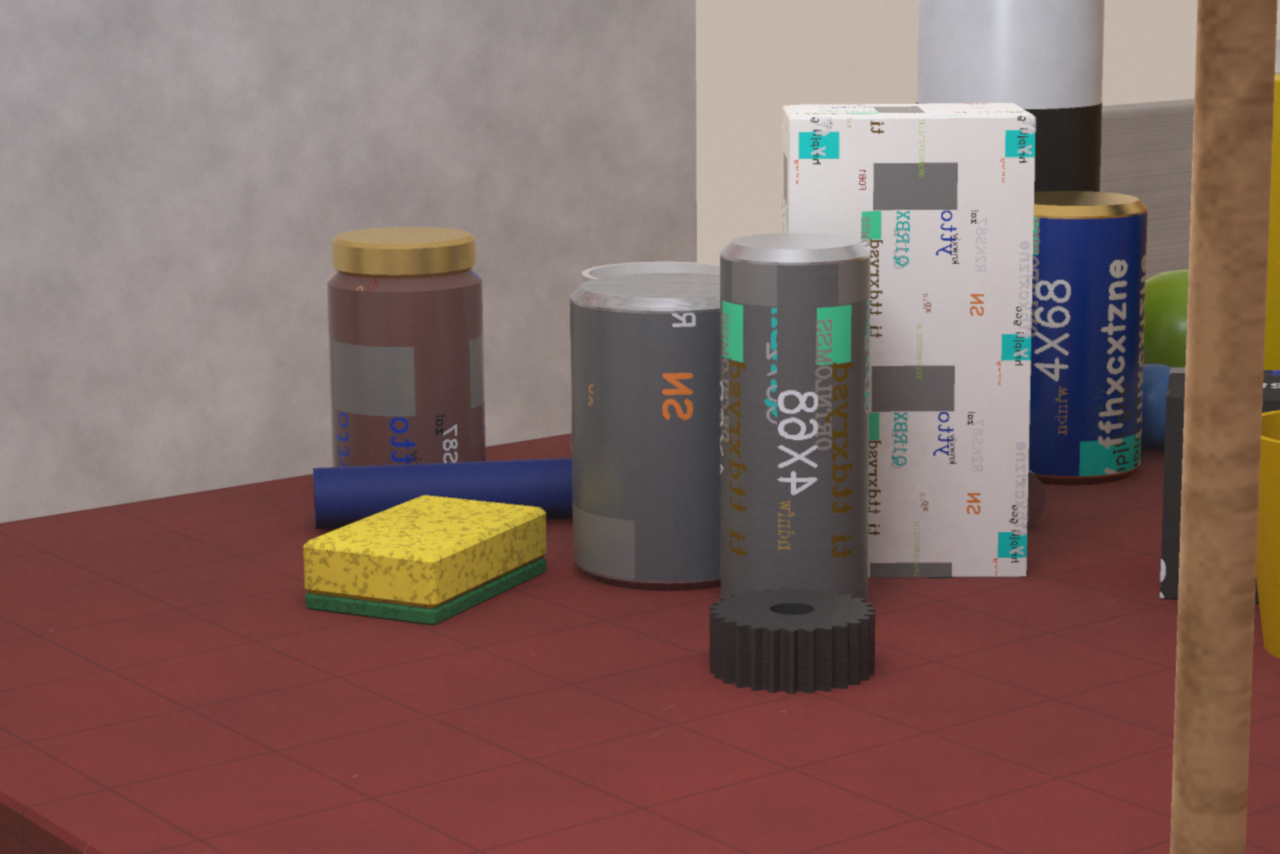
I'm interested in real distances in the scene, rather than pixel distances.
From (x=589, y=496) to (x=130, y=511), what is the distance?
0.776 feet

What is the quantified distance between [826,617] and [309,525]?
0.30 metres

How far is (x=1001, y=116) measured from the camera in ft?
3.21

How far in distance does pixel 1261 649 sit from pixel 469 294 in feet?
1.30

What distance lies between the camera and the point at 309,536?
108.8 centimetres

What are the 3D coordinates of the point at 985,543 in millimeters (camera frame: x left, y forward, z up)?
(-130, 1010, -44)

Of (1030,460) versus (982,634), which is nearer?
(982,634)

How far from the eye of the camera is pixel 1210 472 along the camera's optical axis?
1.487 ft

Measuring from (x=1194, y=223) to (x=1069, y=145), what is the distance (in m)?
0.81

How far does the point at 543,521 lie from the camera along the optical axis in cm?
102.1

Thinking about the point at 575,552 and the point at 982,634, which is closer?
the point at 982,634

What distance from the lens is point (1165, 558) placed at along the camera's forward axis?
977mm

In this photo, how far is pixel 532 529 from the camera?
39.89 inches

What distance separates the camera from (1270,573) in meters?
0.90

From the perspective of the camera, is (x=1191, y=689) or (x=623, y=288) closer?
(x=1191, y=689)

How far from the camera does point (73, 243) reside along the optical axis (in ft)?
4.72

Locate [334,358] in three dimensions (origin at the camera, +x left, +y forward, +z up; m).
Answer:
(0.132, 1.162, 0.030)
